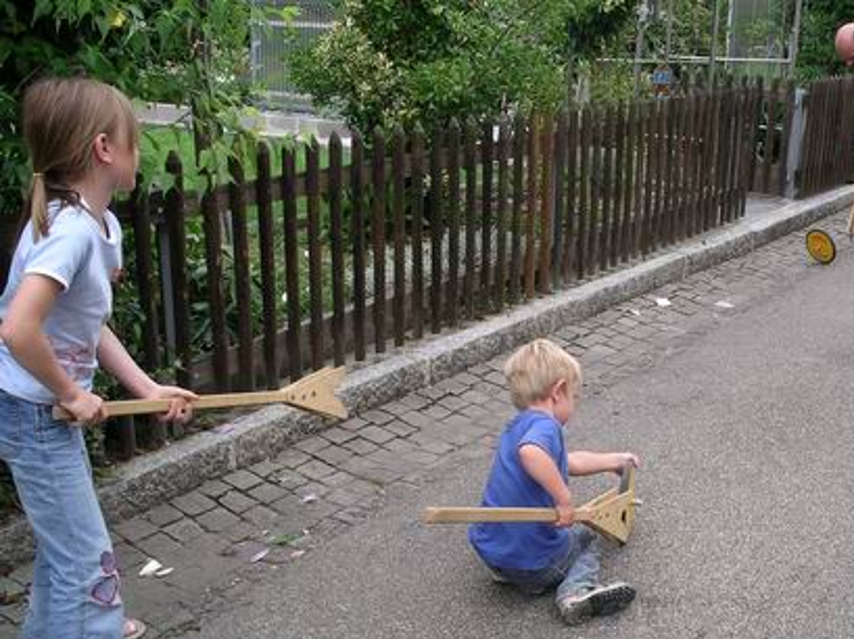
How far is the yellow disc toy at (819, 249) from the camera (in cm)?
831.2
